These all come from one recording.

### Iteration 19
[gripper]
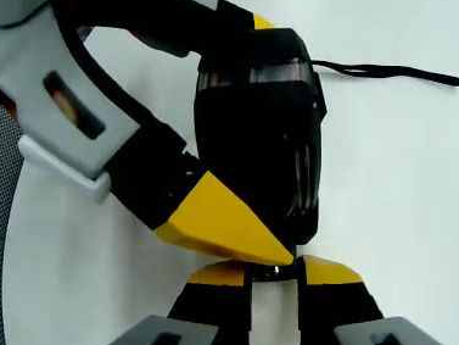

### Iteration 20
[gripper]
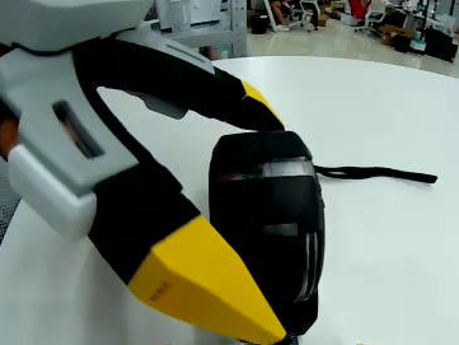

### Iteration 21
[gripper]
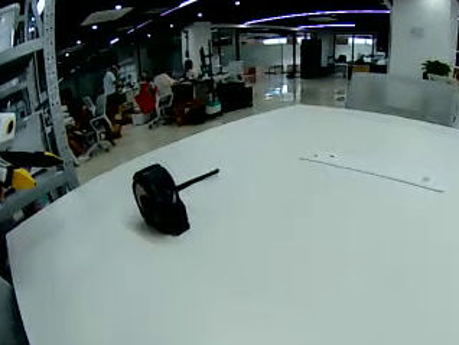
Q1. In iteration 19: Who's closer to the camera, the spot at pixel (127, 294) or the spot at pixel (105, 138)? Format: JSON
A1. {"value": "spot at pixel (105, 138)"}

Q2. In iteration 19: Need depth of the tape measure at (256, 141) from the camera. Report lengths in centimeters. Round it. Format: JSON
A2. {"value_cm": 8}

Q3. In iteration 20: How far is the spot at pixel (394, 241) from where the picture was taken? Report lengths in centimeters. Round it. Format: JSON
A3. {"value_cm": 16}

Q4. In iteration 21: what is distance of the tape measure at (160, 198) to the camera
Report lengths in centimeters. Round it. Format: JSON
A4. {"value_cm": 42}

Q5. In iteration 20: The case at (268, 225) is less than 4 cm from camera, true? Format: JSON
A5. {"value": false}

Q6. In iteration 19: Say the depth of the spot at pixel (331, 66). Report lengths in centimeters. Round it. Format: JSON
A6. {"value_cm": 17}

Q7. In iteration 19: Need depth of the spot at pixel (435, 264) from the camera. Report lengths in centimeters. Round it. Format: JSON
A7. {"value_cm": 10}

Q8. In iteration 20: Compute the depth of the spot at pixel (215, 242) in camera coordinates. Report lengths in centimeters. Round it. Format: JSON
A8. {"value_cm": 7}

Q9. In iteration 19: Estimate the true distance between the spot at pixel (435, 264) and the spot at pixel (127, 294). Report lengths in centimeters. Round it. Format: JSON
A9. {"value_cm": 18}

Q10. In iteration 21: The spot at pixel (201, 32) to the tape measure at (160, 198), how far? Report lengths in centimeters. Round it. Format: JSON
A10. {"value_cm": 701}

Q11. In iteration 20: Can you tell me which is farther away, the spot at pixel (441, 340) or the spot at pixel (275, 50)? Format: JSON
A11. {"value": "spot at pixel (275, 50)"}

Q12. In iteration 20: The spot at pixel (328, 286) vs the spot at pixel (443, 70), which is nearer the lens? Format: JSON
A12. {"value": "spot at pixel (328, 286)"}

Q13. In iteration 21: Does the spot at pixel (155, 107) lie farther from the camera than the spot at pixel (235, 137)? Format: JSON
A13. {"value": true}

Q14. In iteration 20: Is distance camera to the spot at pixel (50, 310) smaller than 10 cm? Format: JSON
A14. {"value": false}

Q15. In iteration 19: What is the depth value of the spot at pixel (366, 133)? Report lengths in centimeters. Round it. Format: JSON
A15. {"value_cm": 15}

